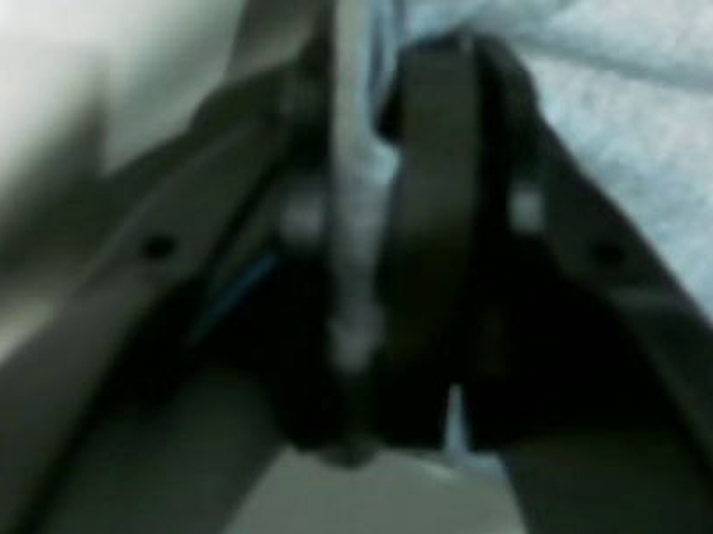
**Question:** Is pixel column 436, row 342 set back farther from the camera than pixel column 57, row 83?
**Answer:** Nope

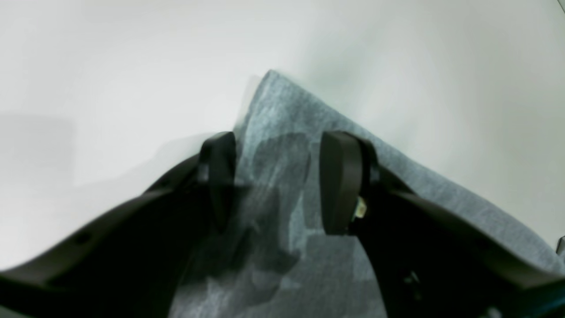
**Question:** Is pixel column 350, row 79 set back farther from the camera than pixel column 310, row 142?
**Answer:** Yep

